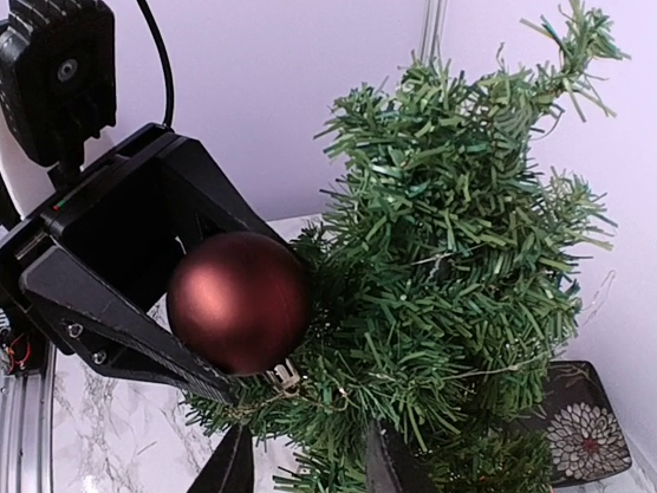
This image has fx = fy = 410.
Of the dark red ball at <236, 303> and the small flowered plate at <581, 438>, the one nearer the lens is the dark red ball.
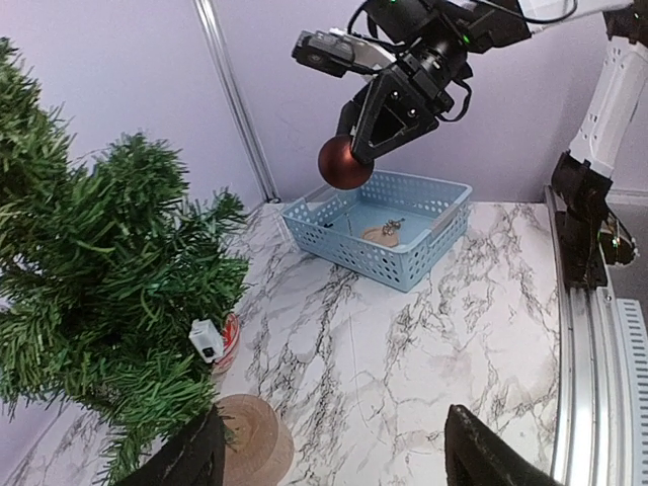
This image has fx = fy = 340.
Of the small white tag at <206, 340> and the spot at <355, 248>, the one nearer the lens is the small white tag at <206, 340>.
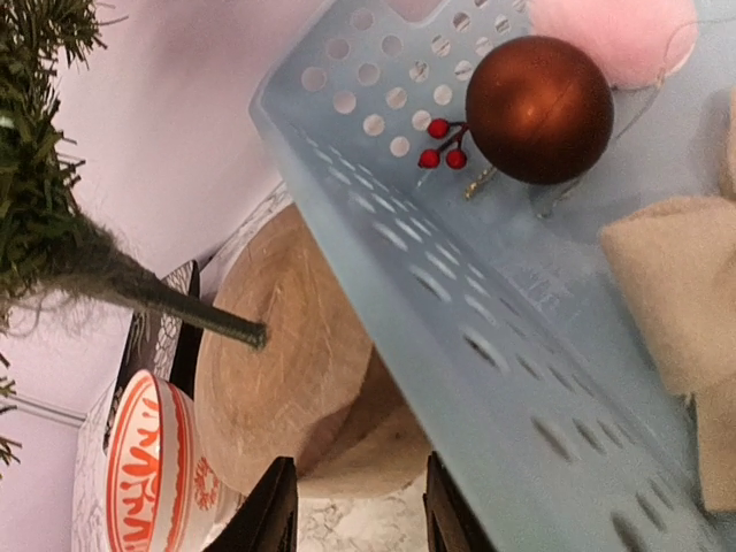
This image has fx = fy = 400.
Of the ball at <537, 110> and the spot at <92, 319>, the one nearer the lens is the ball at <537, 110>.
